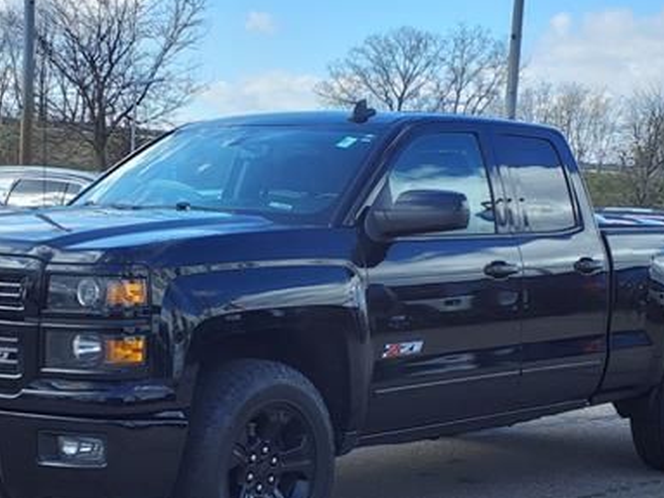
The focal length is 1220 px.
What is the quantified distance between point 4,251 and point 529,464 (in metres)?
4.24

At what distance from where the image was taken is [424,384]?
565 centimetres

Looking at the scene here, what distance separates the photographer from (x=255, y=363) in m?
4.95

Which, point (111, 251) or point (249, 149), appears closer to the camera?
point (111, 251)

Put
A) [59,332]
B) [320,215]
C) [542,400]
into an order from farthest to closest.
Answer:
[542,400] → [320,215] → [59,332]

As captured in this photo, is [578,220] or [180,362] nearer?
[180,362]

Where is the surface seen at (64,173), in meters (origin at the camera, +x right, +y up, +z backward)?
(-4.70, 1.33, -21.24)

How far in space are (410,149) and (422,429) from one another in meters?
1.34

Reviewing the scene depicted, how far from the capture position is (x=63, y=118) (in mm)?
38040

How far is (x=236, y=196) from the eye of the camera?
5.71m

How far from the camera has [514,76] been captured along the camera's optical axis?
2200 centimetres

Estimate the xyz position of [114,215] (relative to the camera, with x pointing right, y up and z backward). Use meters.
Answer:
(-0.95, 0.15, -5.32)

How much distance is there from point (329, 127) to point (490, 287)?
111 cm

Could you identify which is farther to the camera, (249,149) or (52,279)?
(249,149)

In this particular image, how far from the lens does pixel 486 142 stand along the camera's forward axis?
20.8 feet

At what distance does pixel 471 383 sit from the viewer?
591 centimetres

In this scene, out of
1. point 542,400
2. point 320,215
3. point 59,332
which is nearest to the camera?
point 59,332

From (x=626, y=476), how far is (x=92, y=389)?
4139 mm

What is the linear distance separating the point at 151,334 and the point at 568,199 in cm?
308

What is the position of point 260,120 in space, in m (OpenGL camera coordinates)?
(-0.37, 0.67, -6.30)

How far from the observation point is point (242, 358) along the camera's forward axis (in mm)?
4992

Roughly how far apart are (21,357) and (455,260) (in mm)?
2212

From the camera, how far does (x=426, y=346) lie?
5.63 m
